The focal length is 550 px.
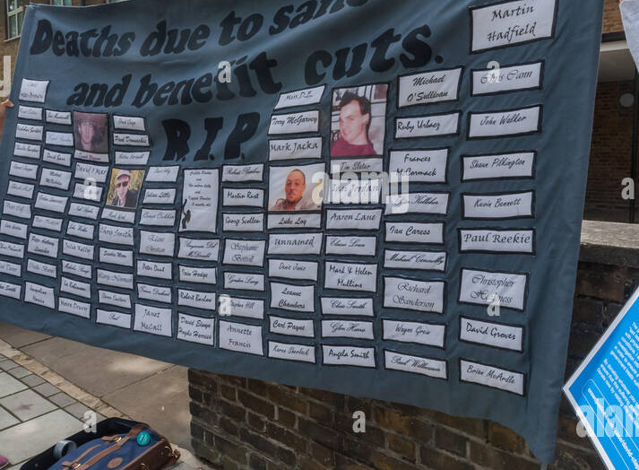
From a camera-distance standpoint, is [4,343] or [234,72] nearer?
[234,72]

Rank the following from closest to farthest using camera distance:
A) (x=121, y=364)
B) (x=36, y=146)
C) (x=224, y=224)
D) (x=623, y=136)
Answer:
(x=224, y=224), (x=36, y=146), (x=121, y=364), (x=623, y=136)

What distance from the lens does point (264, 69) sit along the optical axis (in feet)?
7.82

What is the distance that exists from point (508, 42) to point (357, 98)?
1.97 ft

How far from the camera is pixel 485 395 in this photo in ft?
5.89

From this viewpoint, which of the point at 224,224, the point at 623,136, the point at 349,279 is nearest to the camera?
the point at 349,279

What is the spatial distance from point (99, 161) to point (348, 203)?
5.06ft

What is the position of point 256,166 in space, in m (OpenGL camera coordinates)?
(-0.26, 0.30, -2.40)

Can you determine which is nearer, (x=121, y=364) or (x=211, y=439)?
(x=211, y=439)

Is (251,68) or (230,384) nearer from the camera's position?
(251,68)

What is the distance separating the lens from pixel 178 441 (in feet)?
12.2

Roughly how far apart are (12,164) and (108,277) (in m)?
0.98

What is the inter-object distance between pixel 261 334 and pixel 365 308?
55 cm

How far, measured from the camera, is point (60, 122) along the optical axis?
3.12m

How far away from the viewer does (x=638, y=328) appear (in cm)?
132

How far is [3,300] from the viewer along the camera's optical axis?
129 inches

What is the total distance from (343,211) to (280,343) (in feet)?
2.11

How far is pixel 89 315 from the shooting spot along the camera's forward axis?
2969 mm

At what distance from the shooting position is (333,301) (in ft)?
7.11

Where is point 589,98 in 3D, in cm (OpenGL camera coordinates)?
(78, 39, -152)

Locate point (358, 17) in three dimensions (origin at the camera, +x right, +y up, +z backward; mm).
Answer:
(153, 821, -2070)

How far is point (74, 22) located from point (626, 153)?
14040 millimetres

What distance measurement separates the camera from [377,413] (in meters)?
2.40
